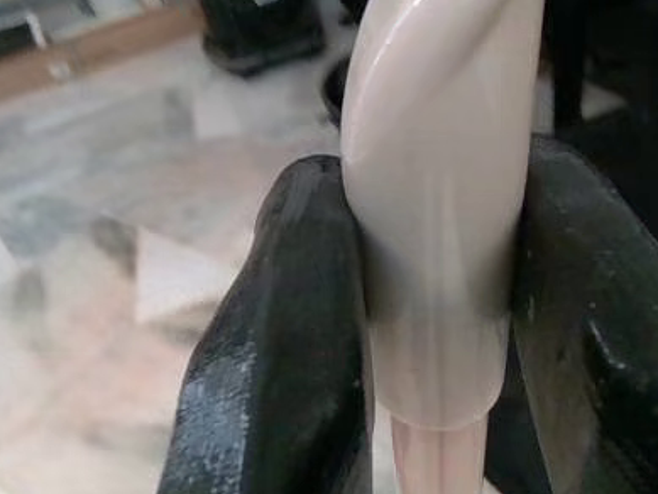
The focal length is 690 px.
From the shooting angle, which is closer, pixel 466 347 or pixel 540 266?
pixel 540 266

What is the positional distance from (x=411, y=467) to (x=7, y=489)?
97.9cm

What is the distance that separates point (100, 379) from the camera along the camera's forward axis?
1.06m

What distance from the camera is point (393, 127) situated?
6.8cm

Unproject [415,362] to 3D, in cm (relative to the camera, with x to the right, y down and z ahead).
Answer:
(1.2, 1.6, 9.5)

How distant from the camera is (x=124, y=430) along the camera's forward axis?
98.4 cm

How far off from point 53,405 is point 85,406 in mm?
53

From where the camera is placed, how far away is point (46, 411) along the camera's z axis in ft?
3.39

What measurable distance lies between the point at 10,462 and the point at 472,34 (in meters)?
1.07

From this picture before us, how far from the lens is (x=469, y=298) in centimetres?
8.5

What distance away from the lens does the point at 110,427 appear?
991 mm

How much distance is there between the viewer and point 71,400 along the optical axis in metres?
1.04

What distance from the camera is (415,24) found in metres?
0.06

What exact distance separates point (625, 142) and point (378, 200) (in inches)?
35.49

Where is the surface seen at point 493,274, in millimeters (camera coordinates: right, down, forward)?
(20, 3, 82)

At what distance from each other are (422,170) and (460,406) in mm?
47

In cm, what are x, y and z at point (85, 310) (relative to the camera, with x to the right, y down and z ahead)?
(-40.3, 10.3, 117.6)

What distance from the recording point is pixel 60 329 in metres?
1.15
